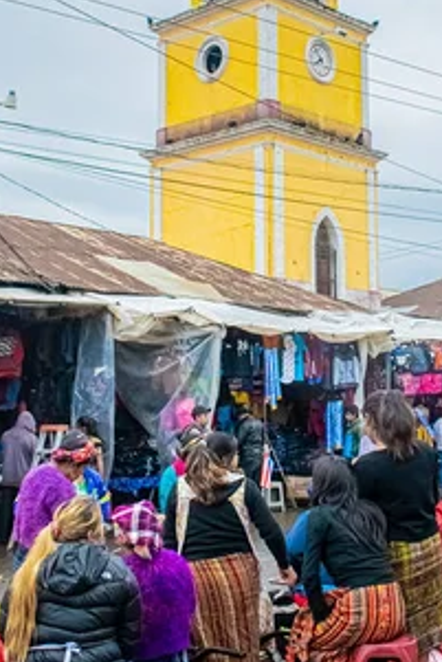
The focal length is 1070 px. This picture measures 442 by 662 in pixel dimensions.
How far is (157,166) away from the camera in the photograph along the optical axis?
3090 centimetres

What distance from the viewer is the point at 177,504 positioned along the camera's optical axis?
564 centimetres

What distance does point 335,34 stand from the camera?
97.0 feet

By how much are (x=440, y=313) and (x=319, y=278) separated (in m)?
4.73

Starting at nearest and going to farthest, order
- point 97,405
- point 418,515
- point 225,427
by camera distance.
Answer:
1. point 418,515
2. point 97,405
3. point 225,427

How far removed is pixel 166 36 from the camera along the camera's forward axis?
1220 inches

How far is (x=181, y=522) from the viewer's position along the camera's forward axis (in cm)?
559

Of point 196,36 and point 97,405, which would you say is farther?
point 196,36

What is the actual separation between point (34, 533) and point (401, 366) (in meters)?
12.4

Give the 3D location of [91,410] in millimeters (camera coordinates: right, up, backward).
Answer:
(-1519, -926, -12642)

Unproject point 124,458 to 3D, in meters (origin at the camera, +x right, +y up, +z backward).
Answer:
(-1.27, -1.67, -14.15)

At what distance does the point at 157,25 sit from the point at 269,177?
21.7 feet

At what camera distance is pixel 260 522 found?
5607 millimetres

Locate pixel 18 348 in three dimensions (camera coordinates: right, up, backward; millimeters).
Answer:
(-2455, -210, -13118)

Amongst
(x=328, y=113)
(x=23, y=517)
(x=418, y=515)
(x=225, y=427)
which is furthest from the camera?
(x=328, y=113)

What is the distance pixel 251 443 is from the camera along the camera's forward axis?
47.1 ft

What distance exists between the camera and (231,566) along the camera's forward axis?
18.0 feet

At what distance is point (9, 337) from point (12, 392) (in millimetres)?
743

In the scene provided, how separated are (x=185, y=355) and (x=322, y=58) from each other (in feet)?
59.8

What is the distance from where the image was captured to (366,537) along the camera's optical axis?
15.9ft

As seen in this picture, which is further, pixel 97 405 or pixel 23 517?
pixel 97 405

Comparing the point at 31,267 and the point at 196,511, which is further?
the point at 31,267

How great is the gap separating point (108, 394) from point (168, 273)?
4431 mm
